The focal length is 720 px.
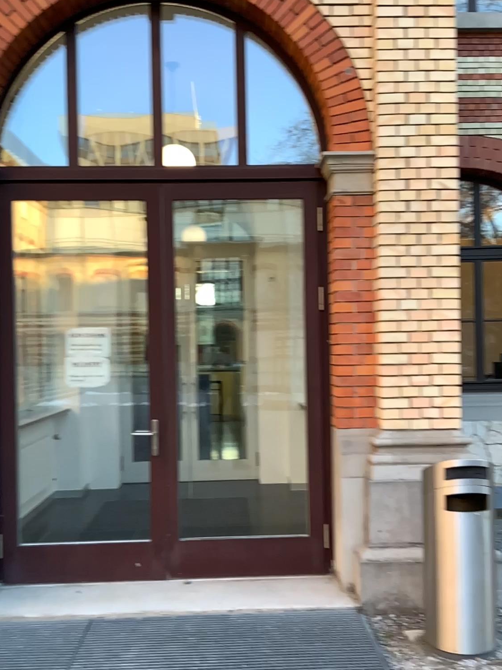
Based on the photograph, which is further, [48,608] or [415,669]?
[48,608]

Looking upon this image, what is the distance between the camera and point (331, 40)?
4.76 m

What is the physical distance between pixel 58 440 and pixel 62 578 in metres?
0.92

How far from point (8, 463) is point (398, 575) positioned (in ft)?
8.56

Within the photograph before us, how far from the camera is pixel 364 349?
466 centimetres

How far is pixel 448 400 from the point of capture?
4571mm

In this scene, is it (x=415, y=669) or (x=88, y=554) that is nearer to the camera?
(x=415, y=669)

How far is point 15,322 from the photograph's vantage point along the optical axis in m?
4.73

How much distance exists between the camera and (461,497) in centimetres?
389

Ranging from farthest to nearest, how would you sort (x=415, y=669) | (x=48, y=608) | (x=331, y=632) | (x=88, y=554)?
(x=88, y=554) → (x=48, y=608) → (x=331, y=632) → (x=415, y=669)

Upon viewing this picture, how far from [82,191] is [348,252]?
1856mm

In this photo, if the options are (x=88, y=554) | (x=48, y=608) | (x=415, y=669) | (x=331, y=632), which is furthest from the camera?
(x=88, y=554)

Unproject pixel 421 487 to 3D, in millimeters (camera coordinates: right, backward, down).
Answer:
(1060, -4429, 946)

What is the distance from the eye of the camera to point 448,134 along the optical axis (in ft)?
15.2

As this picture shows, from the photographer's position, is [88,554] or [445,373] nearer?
[445,373]

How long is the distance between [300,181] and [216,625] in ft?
9.58

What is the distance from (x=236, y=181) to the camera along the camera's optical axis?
4.93m

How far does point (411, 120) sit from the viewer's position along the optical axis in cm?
464

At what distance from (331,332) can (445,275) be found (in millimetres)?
833

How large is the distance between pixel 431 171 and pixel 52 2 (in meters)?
2.72

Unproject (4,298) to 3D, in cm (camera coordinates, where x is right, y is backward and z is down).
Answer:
(-162, -470, -24)

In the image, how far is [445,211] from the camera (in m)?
4.61

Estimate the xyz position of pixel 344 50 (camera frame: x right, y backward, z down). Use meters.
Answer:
(0.61, -4.73, -1.87)
